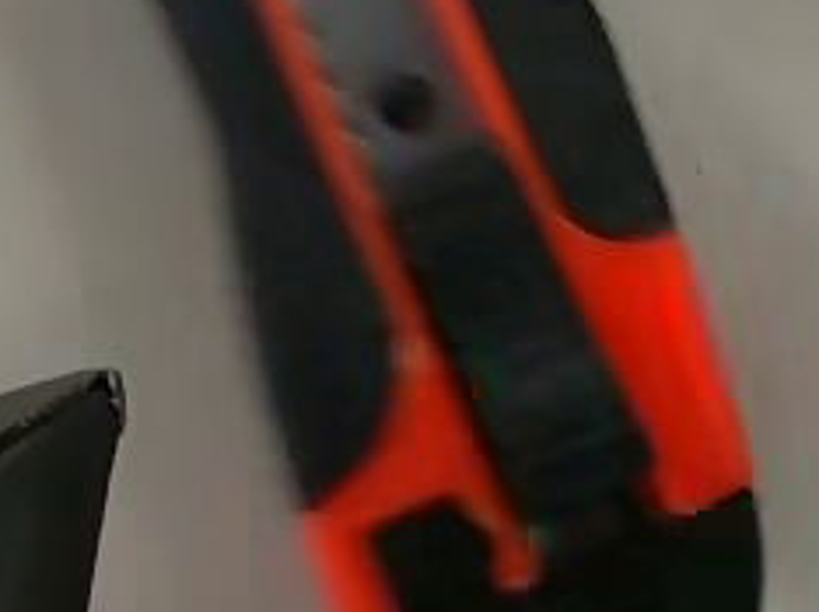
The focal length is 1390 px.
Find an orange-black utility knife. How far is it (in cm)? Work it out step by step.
Location: (498, 393)
Endpoints: (231, 186), (618, 64)
Size in pixels = sqrt((618 - 231)**2 + (186 - 64)**2) = 406 px
Actual size ~ 3.8 cm
Distance = focal length * actual size / size in pixels = 1390 * 3.8 / 406 = 13.0 cm
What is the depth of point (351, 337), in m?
0.123
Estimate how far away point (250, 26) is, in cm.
12.9
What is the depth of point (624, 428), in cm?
12.0
